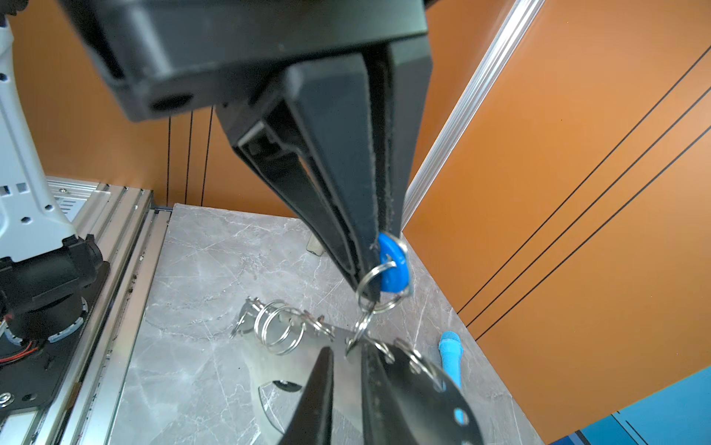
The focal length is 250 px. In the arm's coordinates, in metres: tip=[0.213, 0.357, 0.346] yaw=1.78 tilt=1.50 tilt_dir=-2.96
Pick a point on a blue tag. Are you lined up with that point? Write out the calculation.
Blue tag: pixel (396, 277)
Where the gripper would land if lowered straight down: below the picture
Offset right in the picture ≈ 0.005 m
Offset up in the picture ≈ 0.009 m
Picture right, in the arm's axes = (cos(yaw), sin(yaw)) = (cos(1.78), sin(1.78)) = (-0.208, 0.978)
Picture up, in the arm's axes = (-sin(yaw), cos(yaw)) = (-0.978, -0.208)
Move = offset right × picture right + offset up × picture up = 0.005 × (-0.208, 0.978) + 0.009 × (-0.978, -0.208) = (-0.010, 0.003) m
Goal = tip + move = (0.213, 0.357) + (-0.010, 0.003) = (0.203, 0.360) m
Distance to move = √((-0.010)² + 0.003²) = 0.010 m
Lined up (within 0.02 m)? 0.010 < 0.02, so yes
